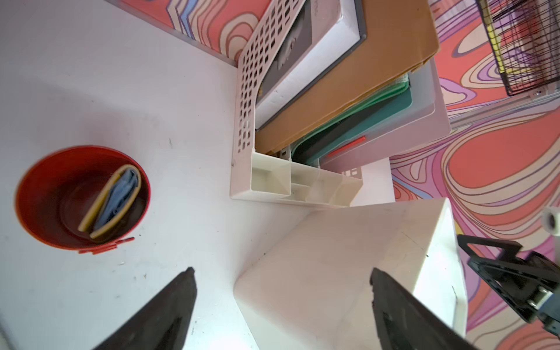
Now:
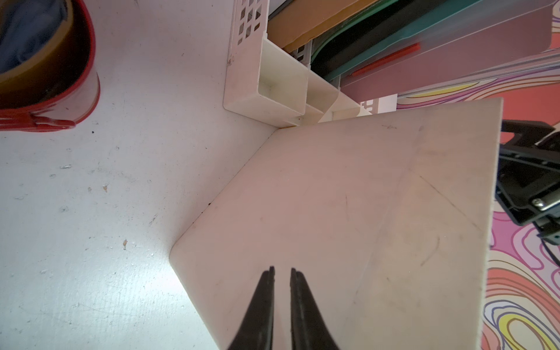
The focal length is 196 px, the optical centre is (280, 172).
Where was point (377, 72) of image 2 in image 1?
[344, 153]
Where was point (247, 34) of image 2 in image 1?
[243, 147]
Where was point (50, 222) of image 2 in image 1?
[108, 308]
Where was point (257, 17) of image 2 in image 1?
[248, 137]
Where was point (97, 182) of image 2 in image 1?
[140, 271]
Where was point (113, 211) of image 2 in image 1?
[150, 294]
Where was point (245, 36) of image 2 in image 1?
[242, 148]
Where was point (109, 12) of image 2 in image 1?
[154, 154]
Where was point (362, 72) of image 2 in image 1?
[333, 154]
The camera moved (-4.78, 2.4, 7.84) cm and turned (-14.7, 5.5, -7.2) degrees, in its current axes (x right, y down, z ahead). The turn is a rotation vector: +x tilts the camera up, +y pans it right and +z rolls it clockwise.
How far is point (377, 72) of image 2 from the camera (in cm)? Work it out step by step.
In image 1: (344, 153)
Lens distortion: small, but non-square pixels can throw off triangulation
Estimated depth ≈ 29.6 cm
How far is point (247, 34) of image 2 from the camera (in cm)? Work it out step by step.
In image 1: (243, 147)
Lens distortion: small, but non-square pixels can throw off triangulation
Estimated depth ≈ 25.7 cm
